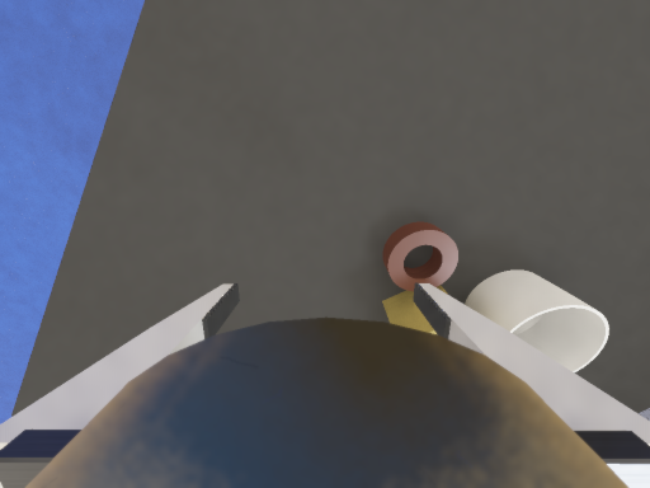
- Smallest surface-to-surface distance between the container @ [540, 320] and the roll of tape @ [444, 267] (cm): 4.5 cm
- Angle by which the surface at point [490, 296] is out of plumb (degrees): 3°
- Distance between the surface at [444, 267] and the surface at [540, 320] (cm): 13.4 cm
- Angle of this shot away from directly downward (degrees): 24°
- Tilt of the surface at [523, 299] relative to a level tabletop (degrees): 88°
